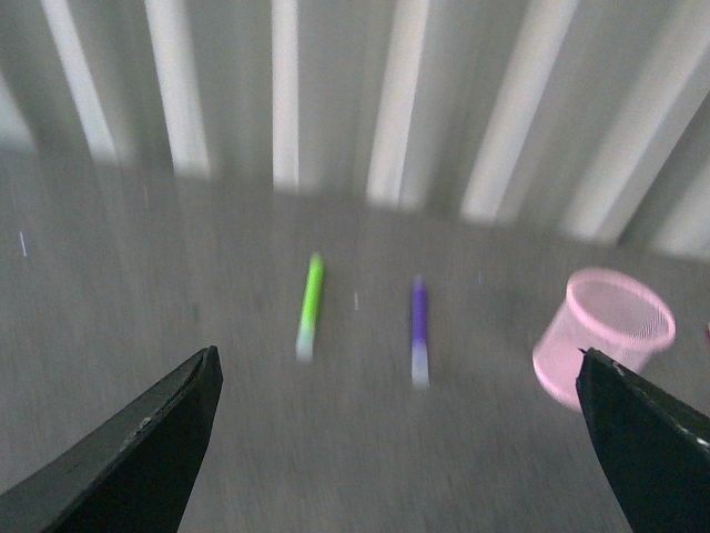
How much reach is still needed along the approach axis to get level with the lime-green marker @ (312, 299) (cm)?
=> approximately 31.9 cm
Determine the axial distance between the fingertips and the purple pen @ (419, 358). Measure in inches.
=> approximately 10.2 in
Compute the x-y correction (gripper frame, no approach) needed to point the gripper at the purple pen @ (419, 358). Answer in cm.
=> 5.5 cm right; 22.1 cm down
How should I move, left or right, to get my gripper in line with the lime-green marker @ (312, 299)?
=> left
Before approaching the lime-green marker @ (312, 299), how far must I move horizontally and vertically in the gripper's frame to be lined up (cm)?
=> 5.4 cm left; 19.1 cm down
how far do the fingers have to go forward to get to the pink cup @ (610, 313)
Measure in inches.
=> approximately 10.4 in
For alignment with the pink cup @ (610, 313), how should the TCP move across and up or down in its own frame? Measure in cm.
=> 23.4 cm right; 17.2 cm down
